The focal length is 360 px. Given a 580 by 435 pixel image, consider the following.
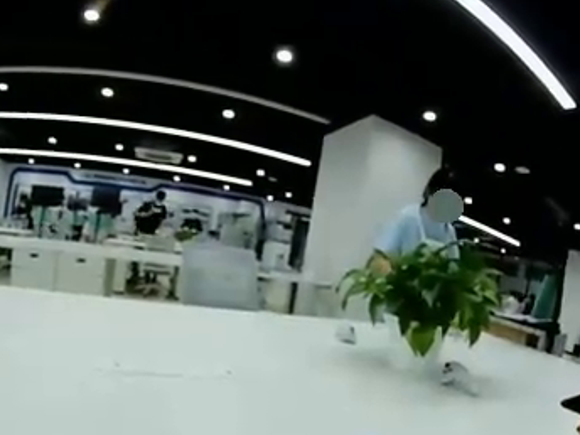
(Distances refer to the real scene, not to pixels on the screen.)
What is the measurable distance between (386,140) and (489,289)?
2.971 metres

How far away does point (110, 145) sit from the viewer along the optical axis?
5.182 m

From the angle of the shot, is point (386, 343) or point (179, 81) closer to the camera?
point (386, 343)

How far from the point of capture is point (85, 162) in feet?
16.696

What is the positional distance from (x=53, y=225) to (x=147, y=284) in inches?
83.35

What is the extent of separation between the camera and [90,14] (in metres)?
2.062

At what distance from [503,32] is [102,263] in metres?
3.253

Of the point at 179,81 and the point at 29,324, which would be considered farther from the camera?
the point at 179,81

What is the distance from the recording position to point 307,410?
0.486m

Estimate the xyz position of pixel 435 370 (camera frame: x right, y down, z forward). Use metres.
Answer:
(0.359, 0.348, 0.749)

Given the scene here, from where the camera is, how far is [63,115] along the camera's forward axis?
4135mm

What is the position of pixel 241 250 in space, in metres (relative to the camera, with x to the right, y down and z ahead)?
(-0.267, 0.182, 1.971)

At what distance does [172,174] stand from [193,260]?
389.1 centimetres

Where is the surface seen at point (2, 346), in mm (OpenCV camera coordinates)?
(-503, 196, 443)

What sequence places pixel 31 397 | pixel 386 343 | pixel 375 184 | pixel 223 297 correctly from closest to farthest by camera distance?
pixel 31 397 → pixel 386 343 → pixel 223 297 → pixel 375 184

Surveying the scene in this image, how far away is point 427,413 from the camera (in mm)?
528

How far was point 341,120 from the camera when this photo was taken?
4.083 metres

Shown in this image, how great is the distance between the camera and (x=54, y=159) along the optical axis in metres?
5.027

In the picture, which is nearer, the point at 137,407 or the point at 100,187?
the point at 137,407

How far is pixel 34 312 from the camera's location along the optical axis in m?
0.670

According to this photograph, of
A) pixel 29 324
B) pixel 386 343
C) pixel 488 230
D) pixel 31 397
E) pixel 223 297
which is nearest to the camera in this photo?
pixel 31 397

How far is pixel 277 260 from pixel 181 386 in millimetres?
3018

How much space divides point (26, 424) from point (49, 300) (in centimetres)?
65.9
